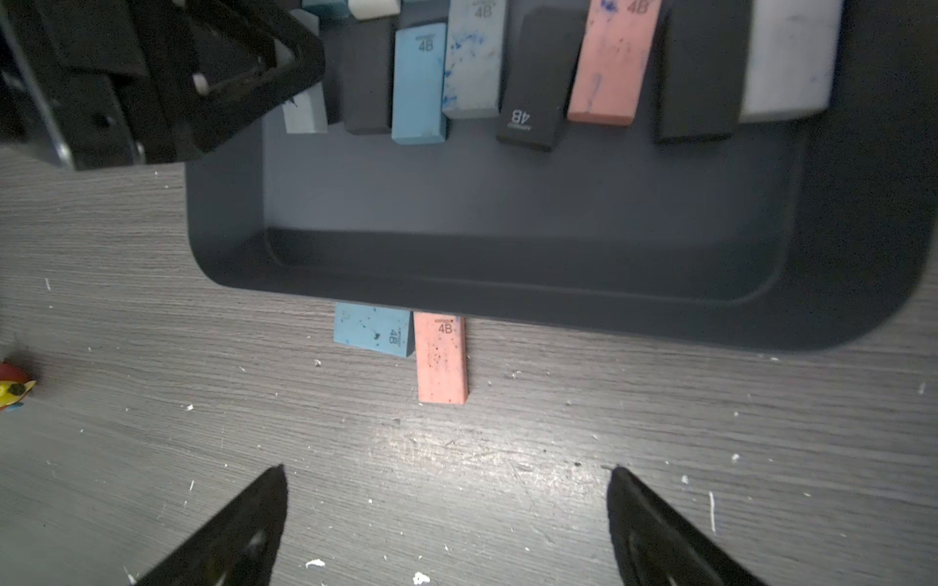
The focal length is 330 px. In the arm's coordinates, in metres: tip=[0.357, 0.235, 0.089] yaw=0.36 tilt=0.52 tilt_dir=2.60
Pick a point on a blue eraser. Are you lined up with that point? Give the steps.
Blue eraser: at (418, 120)
Where the gripper would land: (505, 394)
Offset right in the image ≈ -0.039 m
Offset up in the image ≈ 0.121 m
Image right, in the arm's axes = (cos(yaw), sin(yaw)) = (cos(0.36), sin(0.36)) = (0.936, 0.352)
Image up, in the arm's axes = (-sin(yaw), cos(yaw)) = (-0.352, 0.936)
Move = offset right * image right + offset up * image up = -0.039 * (0.936, 0.352) + 0.121 * (-0.352, 0.936) = (-0.079, 0.100) m
Goal = tip + move = (0.357, 0.235) + (-0.079, 0.100) = (0.278, 0.335) m
Length of the move = sqrt((-0.079)^2 + 0.100^2) = 0.127 m
Lined up (within 0.02 m)? 0.127 >= 0.02, so no
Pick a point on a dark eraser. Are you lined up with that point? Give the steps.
Dark eraser: at (552, 27)
Where the gripper would land: (505, 394)
Offset right in the image ≈ 0.020 m
Offset up in the image ≈ 0.150 m
Image right, in the arm's axes = (cos(yaw), sin(yaw)) = (cos(0.36), sin(0.36)) = (0.936, 0.352)
Image up, in the arm's axes = (-sin(yaw), cos(yaw)) = (-0.352, 0.936)
Move = offset right * image right + offset up * image up = 0.020 * (0.936, 0.352) + 0.150 * (-0.352, 0.936) = (-0.034, 0.147) m
Goal = tip + move = (0.357, 0.235) + (-0.034, 0.147) = (0.323, 0.382) m
Length of the move = sqrt((-0.034)^2 + 0.147^2) = 0.151 m
Lined up (within 0.02 m)? 0.151 >= 0.02, so no
